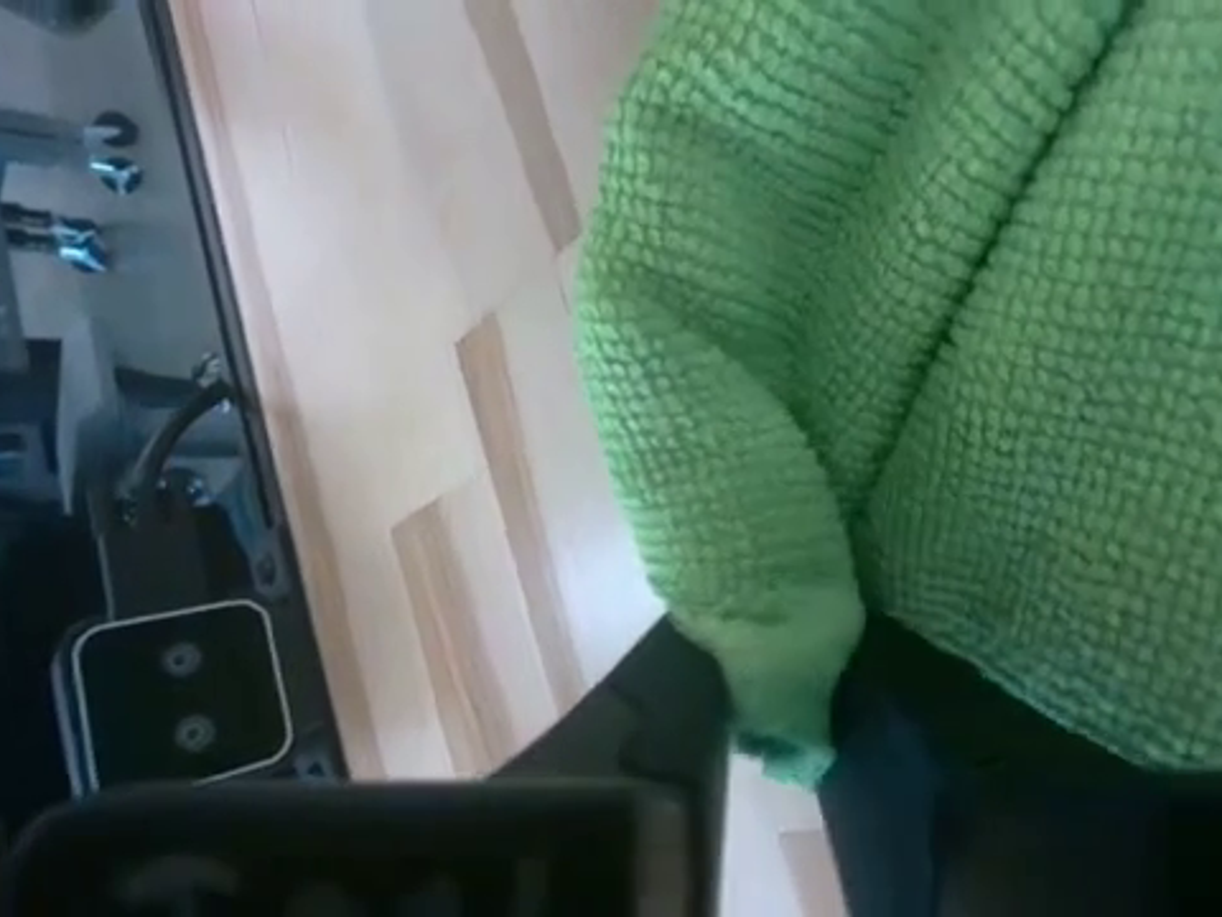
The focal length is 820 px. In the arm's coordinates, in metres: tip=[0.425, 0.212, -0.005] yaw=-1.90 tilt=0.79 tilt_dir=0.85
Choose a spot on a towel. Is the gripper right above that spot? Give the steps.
Towel: pixel (754, 599)
Going straight down, the gripper lands at: (790, 590)
Offset right in the picture: about 0.011 m (measured parallel to the ground, though from here the point appears left of the landing spot)
Offset up in the picture: about 0.005 m
Picture right, in the arm's axes = (cos(yaw), sin(yaw)) = (cos(-1.90), sin(-1.90)) = (-0.323, -0.946)
Picture up, in the arm's axes = (-sin(yaw), cos(yaw)) = (0.946, -0.323)
Move = offset right * picture right + offset up * picture up = 0.011 * (-0.323, -0.946) + 0.005 * (0.946, -0.323) = (0.001, -0.012) m
Target = tip + move = (0.425, 0.212) + (0.001, -0.012) = (0.426, 0.200) m
Length of the move = sqrt(0.001^2 + (-0.012)^2) = 0.012 m
Lined up (within 0.02 m)? 0.012 < 0.02, so yes
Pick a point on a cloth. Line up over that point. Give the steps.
Cloth: pixel (787, 739)
Going straight down, the gripper lands at: (790, 590)
Offset right in the picture: about 0.016 m
Offset up in the picture: about -0.010 m
Picture right, in the arm's axes = (cos(yaw), sin(yaw)) = (cos(-1.90), sin(-1.90)) = (-0.323, -0.946)
Picture up, in the arm's axes = (-sin(yaw), cos(yaw)) = (0.946, -0.323)
Move = offset right * picture right + offset up * picture up = 0.016 * (-0.323, -0.946) + (-0.010) * (0.946, -0.323) = (-0.015, -0.012) m
Target = tip + move = (0.425, 0.212) + (-0.015, -0.012) = (0.410, 0.200) m
Length of the move = sqrt((-0.015)^2 + (-0.012)^2) = 0.019 m
Lined up to begin with (within 0.02 m)? 0.019 < 0.02, so yes
